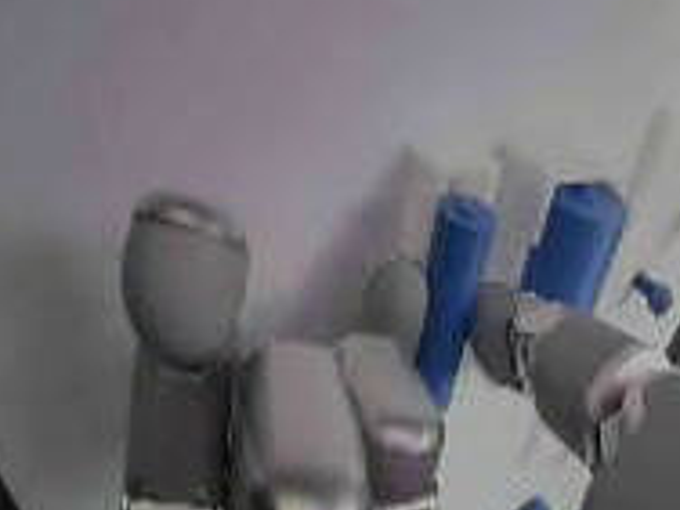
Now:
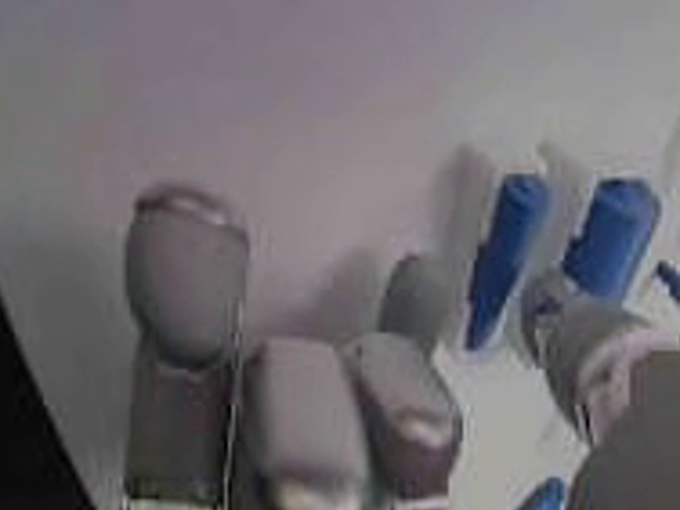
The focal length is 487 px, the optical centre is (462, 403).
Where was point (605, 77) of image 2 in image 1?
[569, 78]
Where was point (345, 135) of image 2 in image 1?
[281, 143]
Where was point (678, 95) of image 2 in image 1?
[651, 98]
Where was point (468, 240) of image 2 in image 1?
[424, 253]
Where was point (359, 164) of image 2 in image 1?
[298, 173]
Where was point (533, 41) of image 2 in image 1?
[486, 39]
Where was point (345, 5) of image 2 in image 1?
[274, 5]
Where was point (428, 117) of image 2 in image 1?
[372, 122]
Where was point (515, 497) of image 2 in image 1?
out of view
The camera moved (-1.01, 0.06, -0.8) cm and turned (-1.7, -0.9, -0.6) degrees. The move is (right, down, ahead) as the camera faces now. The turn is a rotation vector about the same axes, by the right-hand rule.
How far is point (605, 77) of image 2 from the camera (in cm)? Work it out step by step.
In image 1: (569, 78)
Lens distortion: too large to triangulate
Depth ~ 13.5 cm
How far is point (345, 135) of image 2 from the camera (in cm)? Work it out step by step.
In image 1: (281, 143)
Lens distortion: too large to triangulate
Depth ~ 9.8 cm
